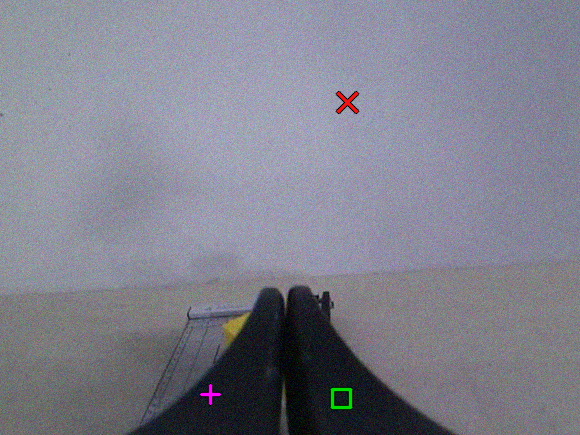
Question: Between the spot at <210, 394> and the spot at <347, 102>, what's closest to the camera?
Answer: the spot at <210, 394>

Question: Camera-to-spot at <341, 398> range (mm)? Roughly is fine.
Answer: 71 millimetres

